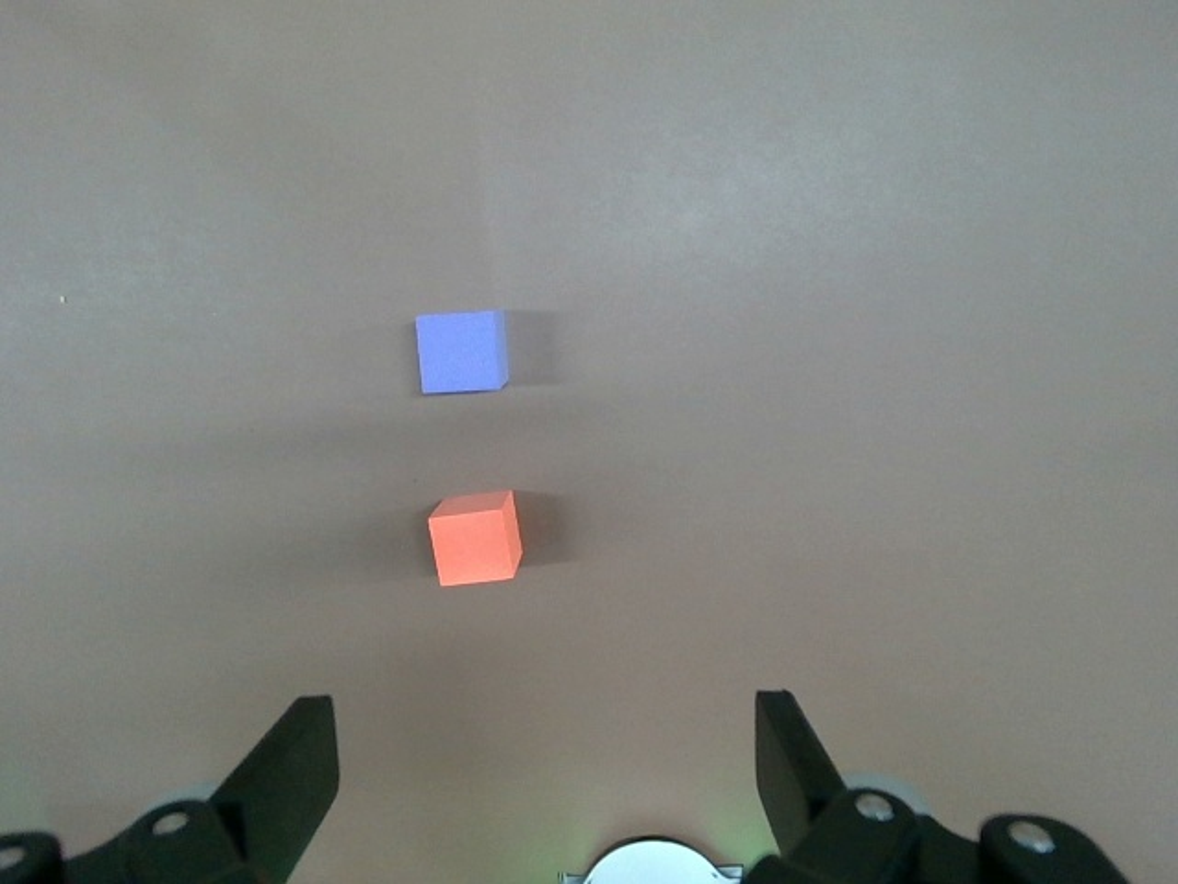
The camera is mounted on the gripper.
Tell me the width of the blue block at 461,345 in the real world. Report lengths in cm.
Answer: approximately 6.8 cm
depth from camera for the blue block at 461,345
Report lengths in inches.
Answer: approximately 21.5 in
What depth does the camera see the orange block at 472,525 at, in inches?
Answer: approximately 22.6 in
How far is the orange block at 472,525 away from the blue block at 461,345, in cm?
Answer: approximately 14.4 cm
